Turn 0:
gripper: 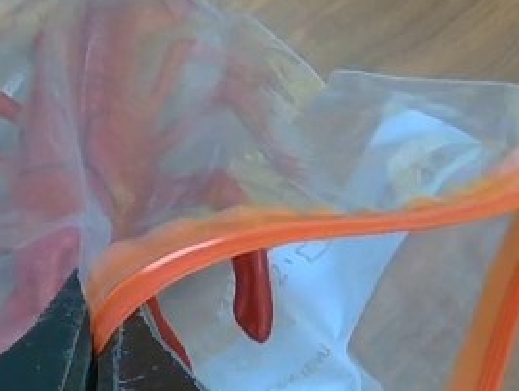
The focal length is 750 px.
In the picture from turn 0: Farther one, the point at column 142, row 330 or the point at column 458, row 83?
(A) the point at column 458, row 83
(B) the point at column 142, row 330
A
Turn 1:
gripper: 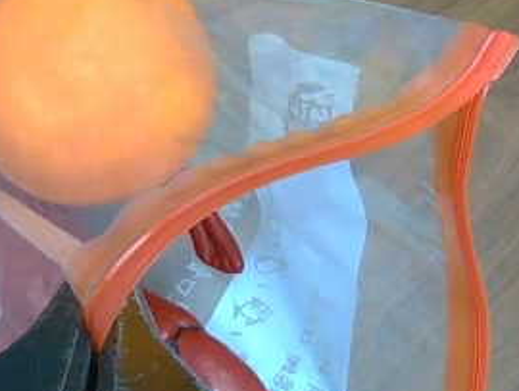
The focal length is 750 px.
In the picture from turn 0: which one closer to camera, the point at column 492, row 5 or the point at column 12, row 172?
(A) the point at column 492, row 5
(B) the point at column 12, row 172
B
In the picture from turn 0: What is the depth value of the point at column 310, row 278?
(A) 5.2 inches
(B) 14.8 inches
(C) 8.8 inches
B
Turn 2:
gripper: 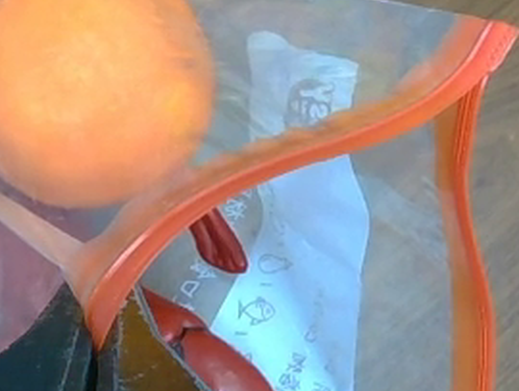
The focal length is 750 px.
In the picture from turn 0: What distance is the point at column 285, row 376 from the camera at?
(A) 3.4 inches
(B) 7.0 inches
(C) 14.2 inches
C
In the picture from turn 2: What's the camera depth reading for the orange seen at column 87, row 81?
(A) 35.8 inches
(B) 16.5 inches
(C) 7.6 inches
C
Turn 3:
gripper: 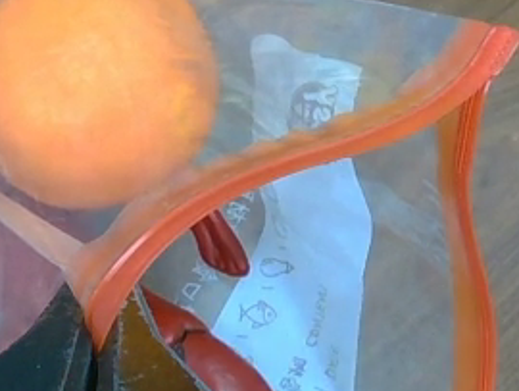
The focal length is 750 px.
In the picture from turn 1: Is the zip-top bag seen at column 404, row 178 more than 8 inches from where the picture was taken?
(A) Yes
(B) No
A
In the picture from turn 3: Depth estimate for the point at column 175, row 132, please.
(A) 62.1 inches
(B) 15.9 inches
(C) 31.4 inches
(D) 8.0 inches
D
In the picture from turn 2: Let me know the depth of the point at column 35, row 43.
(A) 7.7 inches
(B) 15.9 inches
A
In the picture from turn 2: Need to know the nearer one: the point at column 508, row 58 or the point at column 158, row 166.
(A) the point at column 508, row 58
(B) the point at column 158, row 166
B
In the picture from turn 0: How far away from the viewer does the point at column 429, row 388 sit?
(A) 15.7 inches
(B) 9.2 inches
A
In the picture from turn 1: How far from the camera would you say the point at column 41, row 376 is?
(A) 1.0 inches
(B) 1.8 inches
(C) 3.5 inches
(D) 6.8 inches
C
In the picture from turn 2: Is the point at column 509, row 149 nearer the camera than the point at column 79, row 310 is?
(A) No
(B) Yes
A
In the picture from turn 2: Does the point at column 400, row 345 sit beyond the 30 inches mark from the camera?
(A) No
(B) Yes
A
